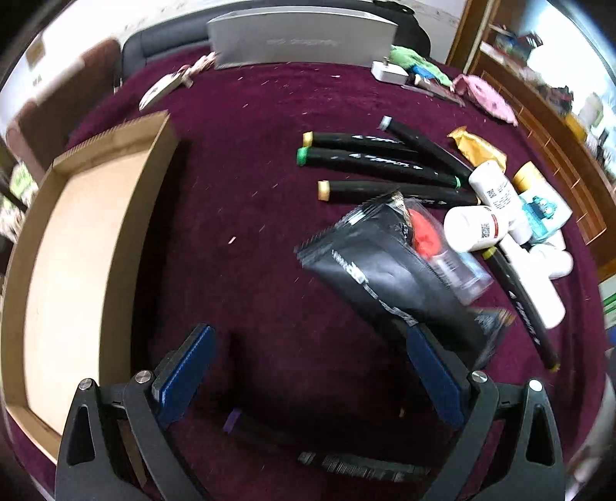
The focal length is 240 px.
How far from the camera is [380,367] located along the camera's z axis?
0.117 m

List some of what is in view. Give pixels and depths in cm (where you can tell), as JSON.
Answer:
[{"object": "black foil pouch", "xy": [388, 277], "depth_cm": 10.1}, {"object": "empty cardboard tray", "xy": [77, 262]}]

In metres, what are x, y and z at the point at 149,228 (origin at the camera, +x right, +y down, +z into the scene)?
(-0.119, -0.024, 0.146)

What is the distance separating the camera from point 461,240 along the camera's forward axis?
13.2cm

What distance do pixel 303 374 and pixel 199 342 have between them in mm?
56

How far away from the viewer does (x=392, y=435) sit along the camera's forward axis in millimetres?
100

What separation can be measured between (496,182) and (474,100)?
30.0 cm

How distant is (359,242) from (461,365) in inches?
2.80

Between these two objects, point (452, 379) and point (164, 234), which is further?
point (164, 234)

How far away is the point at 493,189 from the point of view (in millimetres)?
147

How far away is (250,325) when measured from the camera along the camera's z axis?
124 mm

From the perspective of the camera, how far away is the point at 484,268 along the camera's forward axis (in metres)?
0.144

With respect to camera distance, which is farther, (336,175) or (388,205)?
(336,175)

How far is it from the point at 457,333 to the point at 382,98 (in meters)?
0.278

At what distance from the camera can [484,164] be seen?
0.153 meters

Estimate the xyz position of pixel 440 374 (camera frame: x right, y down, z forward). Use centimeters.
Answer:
(5.0, 4.3, 7.2)

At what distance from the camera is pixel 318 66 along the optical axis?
0.269 meters

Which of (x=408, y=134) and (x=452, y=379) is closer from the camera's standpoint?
(x=452, y=379)
